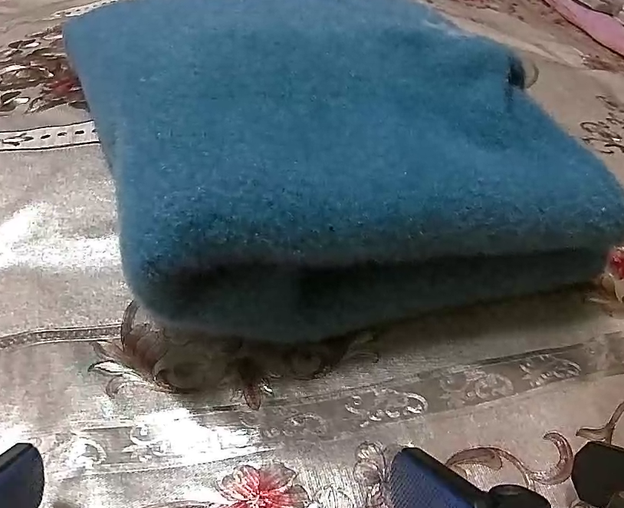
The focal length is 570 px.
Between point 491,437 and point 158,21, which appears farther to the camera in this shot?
point 158,21

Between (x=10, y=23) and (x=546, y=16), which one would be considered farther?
(x=546, y=16)

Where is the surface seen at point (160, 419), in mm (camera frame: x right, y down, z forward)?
(-48, 53, 173)

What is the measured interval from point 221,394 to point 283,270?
0.046m

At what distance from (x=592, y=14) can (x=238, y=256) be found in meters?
0.824

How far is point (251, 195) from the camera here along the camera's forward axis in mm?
168

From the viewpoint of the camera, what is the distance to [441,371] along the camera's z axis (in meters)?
0.201

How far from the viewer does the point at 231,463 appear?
0.538ft

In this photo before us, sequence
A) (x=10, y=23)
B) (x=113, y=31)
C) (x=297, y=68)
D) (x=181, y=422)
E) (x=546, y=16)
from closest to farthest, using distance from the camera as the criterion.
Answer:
(x=181, y=422), (x=297, y=68), (x=113, y=31), (x=10, y=23), (x=546, y=16)

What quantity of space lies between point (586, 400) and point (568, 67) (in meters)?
0.468

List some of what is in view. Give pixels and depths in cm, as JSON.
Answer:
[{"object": "folded teal fleece garment", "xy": [319, 148], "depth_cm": 19.2}]

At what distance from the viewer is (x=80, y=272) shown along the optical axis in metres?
0.222

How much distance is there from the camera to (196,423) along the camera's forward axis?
17.4 cm

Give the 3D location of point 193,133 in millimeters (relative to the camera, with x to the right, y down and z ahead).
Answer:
(-38, -40, 183)

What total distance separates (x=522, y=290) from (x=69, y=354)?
18.0cm

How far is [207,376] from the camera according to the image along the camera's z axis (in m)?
0.190

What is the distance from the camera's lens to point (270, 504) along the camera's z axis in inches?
6.08

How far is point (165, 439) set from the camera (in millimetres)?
168
